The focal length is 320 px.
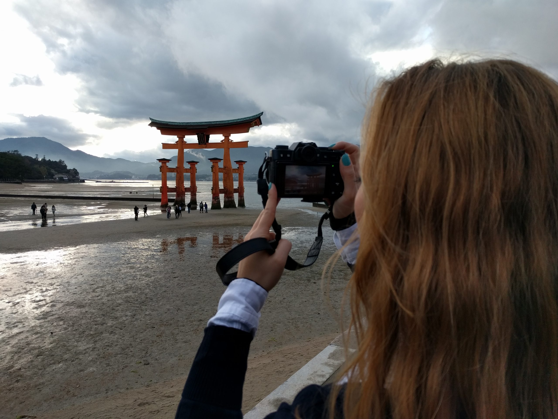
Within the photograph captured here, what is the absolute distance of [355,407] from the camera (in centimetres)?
71

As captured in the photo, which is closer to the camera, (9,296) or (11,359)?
(11,359)

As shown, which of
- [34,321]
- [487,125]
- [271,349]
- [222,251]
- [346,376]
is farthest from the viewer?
[222,251]

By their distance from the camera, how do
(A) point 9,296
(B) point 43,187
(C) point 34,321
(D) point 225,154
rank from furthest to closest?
(B) point 43,187, (D) point 225,154, (A) point 9,296, (C) point 34,321

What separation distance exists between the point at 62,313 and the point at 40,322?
0.37 m

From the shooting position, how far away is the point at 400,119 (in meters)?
0.77

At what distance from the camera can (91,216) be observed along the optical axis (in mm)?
23594

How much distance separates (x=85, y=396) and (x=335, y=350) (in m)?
2.64

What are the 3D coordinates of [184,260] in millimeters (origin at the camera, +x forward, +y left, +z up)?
(9484, 2784, -1505)

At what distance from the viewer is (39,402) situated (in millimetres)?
3305

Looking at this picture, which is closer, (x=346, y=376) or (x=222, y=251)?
(x=346, y=376)

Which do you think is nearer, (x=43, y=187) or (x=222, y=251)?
(x=222, y=251)

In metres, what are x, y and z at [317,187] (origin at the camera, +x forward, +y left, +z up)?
(1.45, -0.17, 0.10)

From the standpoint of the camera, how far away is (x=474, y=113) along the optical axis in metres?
0.70

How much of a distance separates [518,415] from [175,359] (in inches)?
159

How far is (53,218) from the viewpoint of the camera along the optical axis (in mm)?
21484

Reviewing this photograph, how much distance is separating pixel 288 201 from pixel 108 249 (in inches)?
1320

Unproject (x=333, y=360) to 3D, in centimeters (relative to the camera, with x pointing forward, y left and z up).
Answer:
(293, -50, -136)

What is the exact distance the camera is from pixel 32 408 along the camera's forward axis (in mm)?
3232

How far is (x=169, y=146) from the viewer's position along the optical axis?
86.8 feet

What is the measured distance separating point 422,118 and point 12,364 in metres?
5.40

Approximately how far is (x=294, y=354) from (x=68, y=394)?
2467mm

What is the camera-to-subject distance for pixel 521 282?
0.67m
